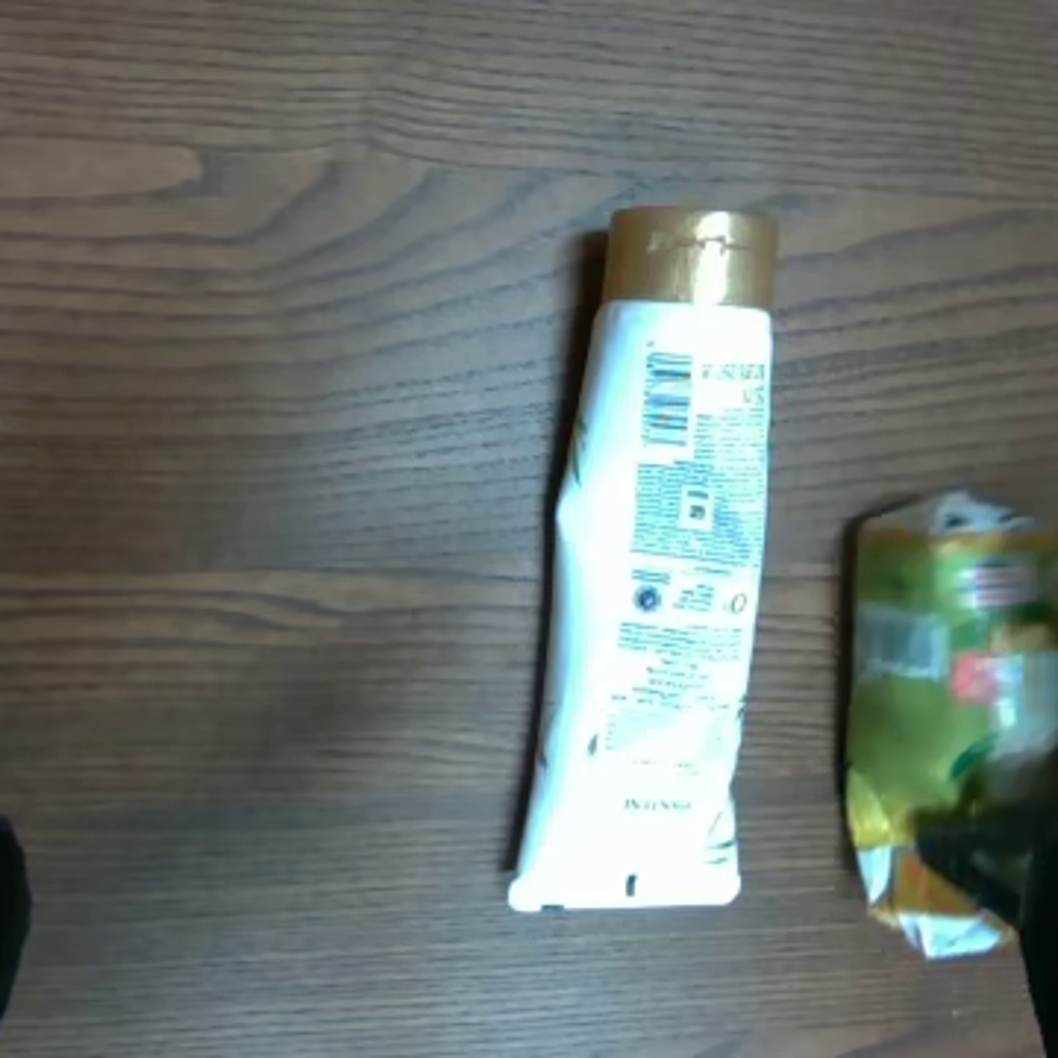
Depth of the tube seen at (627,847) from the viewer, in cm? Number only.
28.7
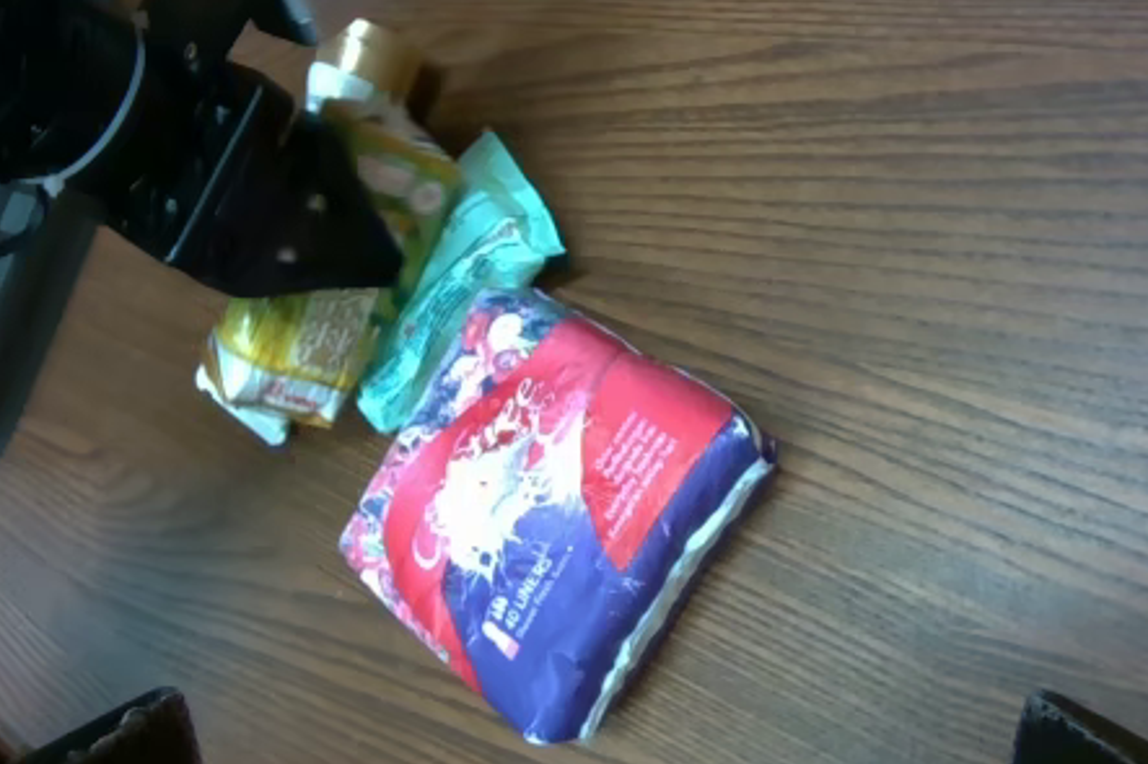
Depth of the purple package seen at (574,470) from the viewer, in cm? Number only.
28.4
